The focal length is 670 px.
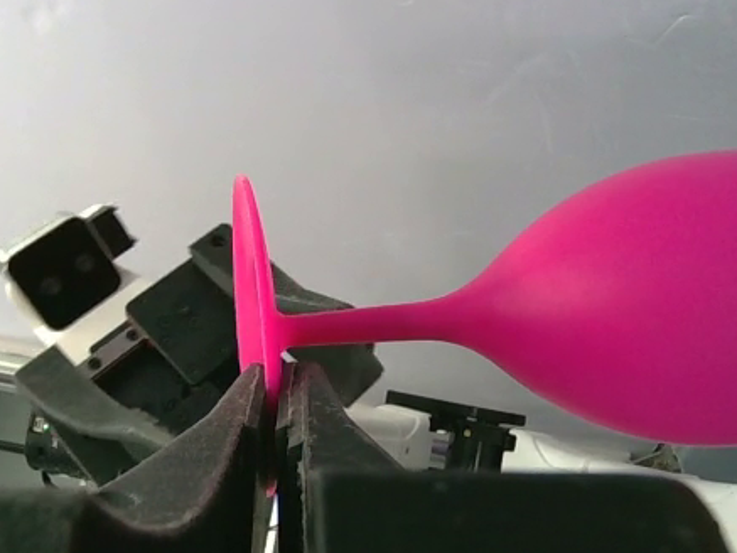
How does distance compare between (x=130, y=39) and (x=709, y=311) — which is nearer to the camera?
(x=709, y=311)

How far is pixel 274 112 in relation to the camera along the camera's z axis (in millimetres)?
582

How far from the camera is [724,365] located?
0.150m

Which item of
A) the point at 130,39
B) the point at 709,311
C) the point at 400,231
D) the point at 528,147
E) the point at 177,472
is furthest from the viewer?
the point at 400,231

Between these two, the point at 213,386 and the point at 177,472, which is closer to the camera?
the point at 177,472

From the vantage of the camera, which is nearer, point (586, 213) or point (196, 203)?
point (586, 213)

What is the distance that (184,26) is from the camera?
1.781 feet

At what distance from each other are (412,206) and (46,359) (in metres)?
0.428

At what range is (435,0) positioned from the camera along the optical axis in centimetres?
53.4

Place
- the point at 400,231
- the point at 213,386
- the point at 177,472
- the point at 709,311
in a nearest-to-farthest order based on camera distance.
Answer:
the point at 177,472 → the point at 709,311 → the point at 213,386 → the point at 400,231

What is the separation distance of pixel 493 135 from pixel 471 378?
0.932 feet

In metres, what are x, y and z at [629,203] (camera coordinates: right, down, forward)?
(0.062, -0.017, 0.164)

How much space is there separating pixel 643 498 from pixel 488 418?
1.793 feet

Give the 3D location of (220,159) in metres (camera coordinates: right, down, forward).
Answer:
(-0.137, -0.108, 0.606)

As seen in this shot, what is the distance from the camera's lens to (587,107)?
580 millimetres

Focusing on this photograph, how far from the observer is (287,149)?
0.600 metres

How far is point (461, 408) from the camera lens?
57.4 cm

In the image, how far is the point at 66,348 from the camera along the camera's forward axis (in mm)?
272

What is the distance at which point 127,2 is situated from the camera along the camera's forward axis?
0.532 m

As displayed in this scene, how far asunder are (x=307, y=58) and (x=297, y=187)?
11.9cm

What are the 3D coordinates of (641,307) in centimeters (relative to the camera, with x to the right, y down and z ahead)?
(6.0, 0.7, 15.2)

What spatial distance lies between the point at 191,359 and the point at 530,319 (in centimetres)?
15.1

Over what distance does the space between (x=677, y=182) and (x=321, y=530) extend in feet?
0.501
